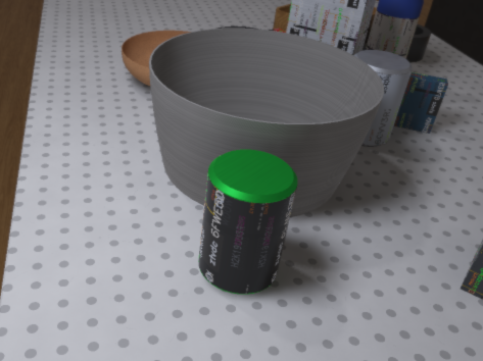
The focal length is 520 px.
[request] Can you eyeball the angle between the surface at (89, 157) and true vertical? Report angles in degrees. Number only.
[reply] 90
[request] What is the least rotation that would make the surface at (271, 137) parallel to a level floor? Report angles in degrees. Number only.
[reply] 86
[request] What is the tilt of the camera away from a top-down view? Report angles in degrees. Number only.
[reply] 56
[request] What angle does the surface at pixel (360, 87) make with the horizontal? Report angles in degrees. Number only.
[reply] 84
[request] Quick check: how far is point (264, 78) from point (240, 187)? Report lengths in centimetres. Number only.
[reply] 32.8
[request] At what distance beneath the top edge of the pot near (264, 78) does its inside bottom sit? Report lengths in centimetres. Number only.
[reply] 12.4
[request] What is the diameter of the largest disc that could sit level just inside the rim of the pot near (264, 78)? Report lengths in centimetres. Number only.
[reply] 24.8
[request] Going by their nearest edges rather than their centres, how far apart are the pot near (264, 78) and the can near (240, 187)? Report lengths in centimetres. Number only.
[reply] 2.0
